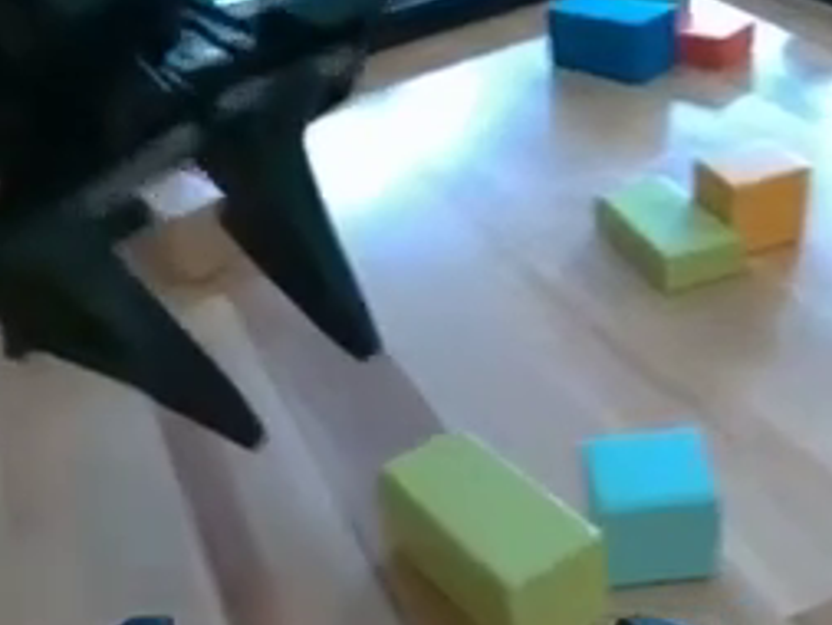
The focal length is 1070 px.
### Someone wants to drag the green block @ (501,544) to the small teal cube @ (649,468). Do they drag it right or left in the picture?
Right.

### Robot gripper fingers open to 60 millimetres: is the small teal cube @ (649,468) too wide to fit between them?
No.

